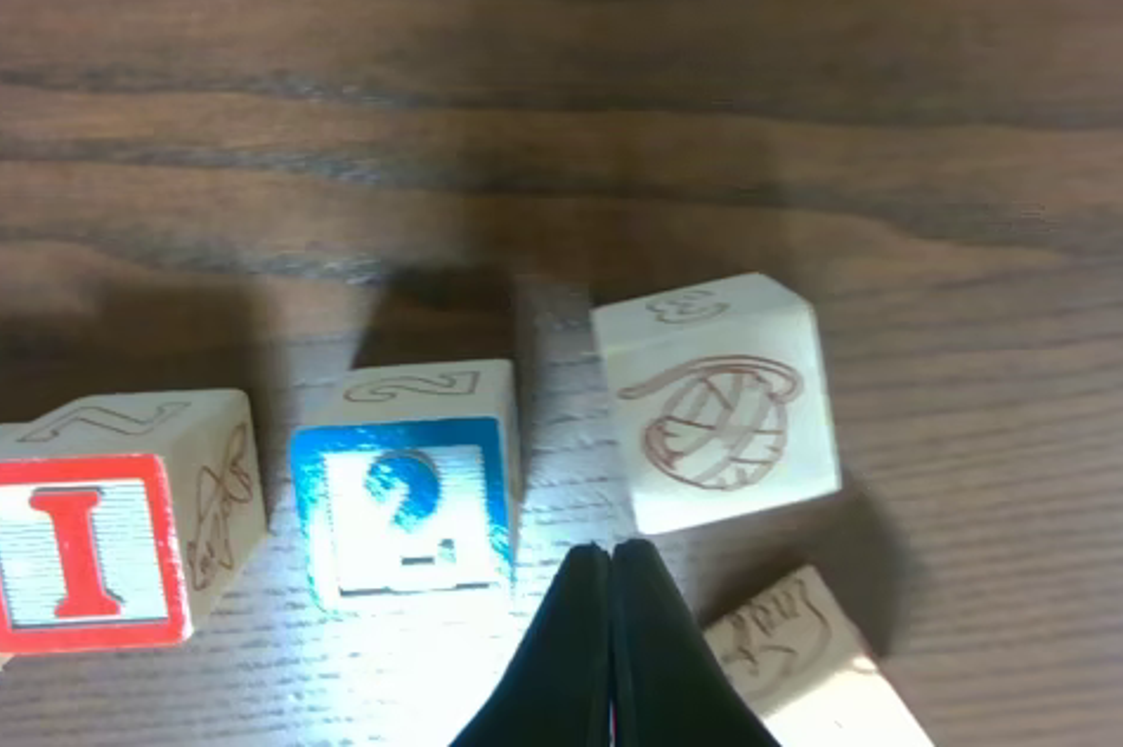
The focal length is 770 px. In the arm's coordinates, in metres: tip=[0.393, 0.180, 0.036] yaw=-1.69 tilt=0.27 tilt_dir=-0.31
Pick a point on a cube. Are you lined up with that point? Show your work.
Cube: at (710, 353)
Where the gripper would land: (587, 467)
Gap right in the image ~ 0.016 m
Gap up in the image ~ 0.028 m
Image right, in the arm's axes = (cos(yaw), sin(yaw)) = (cos(-1.69), sin(-1.69)) = (-0.119, -0.993)
Image up, in the arm's axes = (-sin(yaw), cos(yaw)) = (0.993, -0.119)
Move = gap right * image right + gap up * image up = 0.016 * (-0.119, -0.993) + 0.028 * (0.993, -0.119) = (0.026, -0.019) m
Target = tip + move = (0.393, 0.180) + (0.026, -0.019) = (0.419, 0.161) m
Distance to move = sqrt(0.026**2 + (-0.019)**2) = 0.032 m
Lined up (within 0.02 m)? 0.032 >= 0.02, so no
